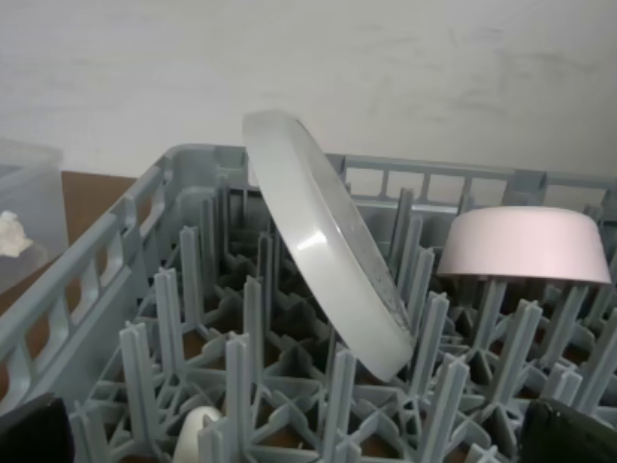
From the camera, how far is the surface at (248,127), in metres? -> 0.266 metres.
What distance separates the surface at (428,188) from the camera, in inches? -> 20.5 inches.
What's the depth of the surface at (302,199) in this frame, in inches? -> 9.0 inches.
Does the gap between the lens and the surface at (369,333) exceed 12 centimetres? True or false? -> True.
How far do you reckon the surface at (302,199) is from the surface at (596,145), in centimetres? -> 49.8 centimetres.
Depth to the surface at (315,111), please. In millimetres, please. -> 591 millimetres.
